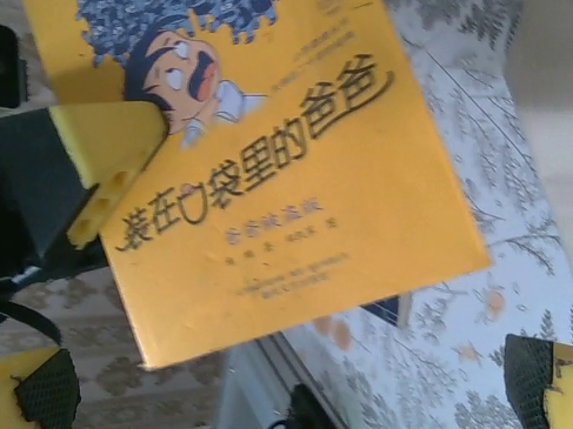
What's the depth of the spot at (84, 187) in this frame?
16.8 cm
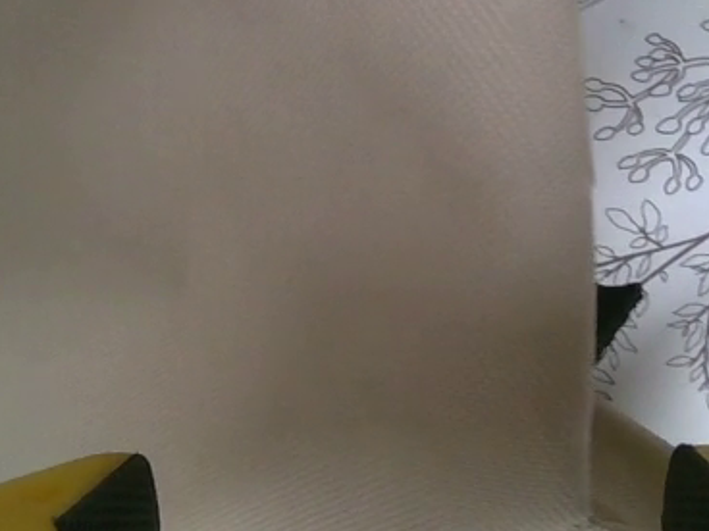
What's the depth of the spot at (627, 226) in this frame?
14.8 cm
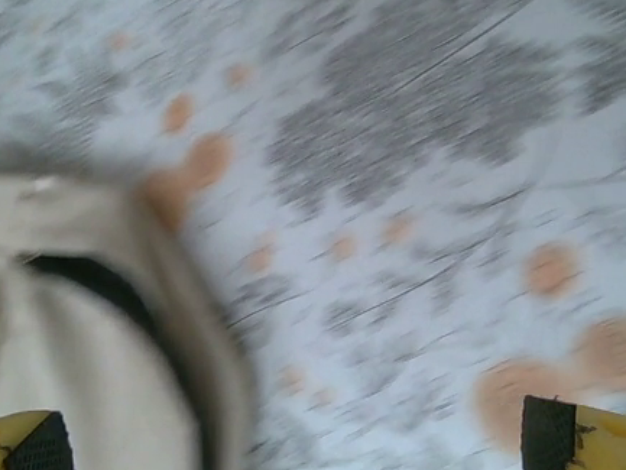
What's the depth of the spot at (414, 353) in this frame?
25.2 cm
